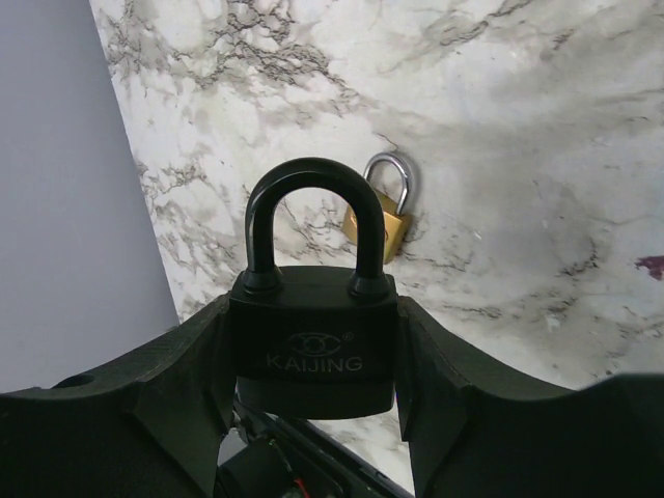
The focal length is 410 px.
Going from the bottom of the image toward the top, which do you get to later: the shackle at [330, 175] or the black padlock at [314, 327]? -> The shackle
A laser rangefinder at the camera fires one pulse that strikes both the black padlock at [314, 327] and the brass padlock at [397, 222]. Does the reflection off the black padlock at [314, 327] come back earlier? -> Yes
